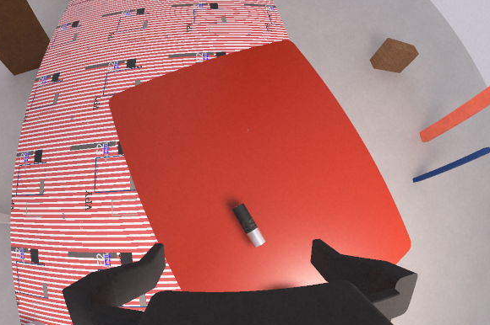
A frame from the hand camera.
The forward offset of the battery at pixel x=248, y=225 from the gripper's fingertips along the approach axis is 20.9 cm.
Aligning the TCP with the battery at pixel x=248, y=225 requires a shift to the right.
